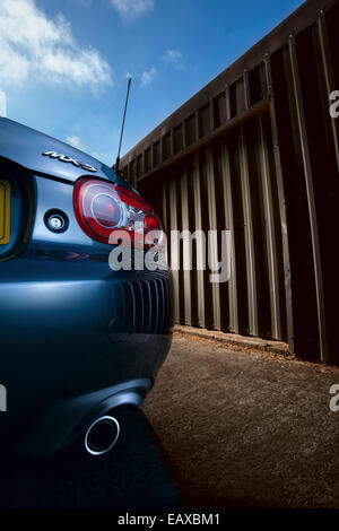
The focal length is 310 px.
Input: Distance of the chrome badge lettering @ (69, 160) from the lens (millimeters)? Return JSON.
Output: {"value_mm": 804}
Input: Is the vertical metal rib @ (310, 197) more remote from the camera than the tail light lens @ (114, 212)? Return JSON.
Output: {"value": true}
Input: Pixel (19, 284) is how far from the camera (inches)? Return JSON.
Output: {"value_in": 26.4}
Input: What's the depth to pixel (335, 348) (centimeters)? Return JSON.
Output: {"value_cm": 186.5}
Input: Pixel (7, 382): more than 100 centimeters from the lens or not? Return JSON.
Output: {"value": false}
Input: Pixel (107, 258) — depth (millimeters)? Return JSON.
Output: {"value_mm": 788}
